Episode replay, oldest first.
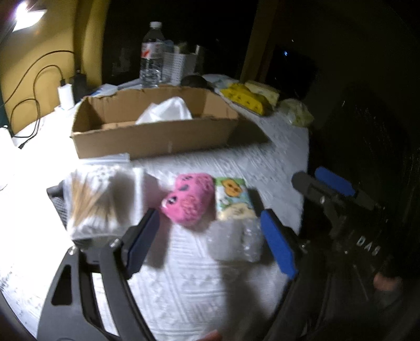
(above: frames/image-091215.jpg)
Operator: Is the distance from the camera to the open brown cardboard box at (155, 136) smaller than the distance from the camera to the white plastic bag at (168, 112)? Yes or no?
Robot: Yes
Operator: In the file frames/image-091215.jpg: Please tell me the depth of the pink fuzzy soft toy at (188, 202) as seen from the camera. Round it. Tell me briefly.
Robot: It's 17 centimeters away.
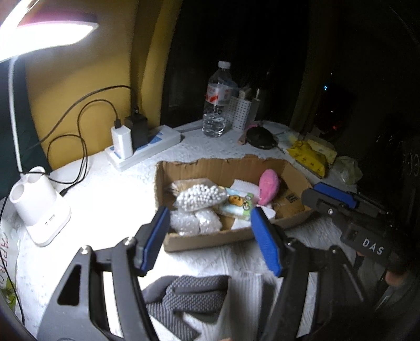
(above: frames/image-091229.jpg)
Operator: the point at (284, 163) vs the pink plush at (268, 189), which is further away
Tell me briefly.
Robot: I think the point at (284, 163).
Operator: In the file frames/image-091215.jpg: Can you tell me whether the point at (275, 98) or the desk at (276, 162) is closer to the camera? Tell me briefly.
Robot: The desk at (276, 162), by the look of it.
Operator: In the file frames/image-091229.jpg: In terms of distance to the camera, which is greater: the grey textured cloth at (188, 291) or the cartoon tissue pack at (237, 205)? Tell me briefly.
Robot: the cartoon tissue pack
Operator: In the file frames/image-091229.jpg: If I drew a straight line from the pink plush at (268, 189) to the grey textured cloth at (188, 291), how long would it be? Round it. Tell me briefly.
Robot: Approximately 19 centimeters.
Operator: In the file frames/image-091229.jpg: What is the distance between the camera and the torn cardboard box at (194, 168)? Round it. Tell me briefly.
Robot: Looks like 26 centimeters.
